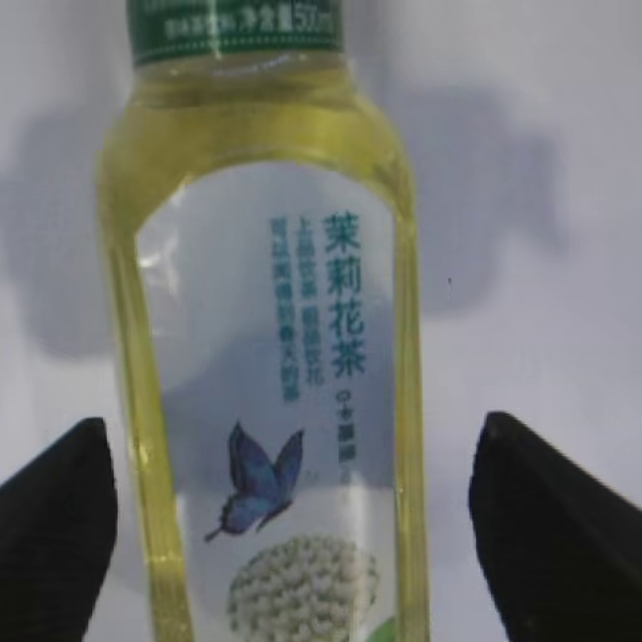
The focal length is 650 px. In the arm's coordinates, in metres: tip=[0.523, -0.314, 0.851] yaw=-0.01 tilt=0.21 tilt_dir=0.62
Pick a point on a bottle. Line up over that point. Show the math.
Bottle: at (268, 335)
Spot straight below the gripper: (292, 434)
Gap right in the picture ≈ -0.004 m
Gap up in the picture ≈ 0.021 m
Picture right, in the arm's axes = (cos(yaw), sin(yaw)) = (cos(-0.01), sin(-0.01)) = (1.000, -0.010)
Picture up, in the arm's axes = (-sin(yaw), cos(yaw)) = (0.010, 1.000)
Move = gap right × picture right + gap up × picture up = -0.004 × (1.000, -0.010) + 0.021 × (0.010, 1.000) = (-0.004, 0.021) m
Goal = tip + move = (0.523, -0.314) + (-0.004, 0.021) = (0.519, -0.293) m
Length of the move = √((-0.004)² + 0.021²) = 0.021 m
Already lined up (within 0.02 m)? 0.021 ≥ 0.02, so no
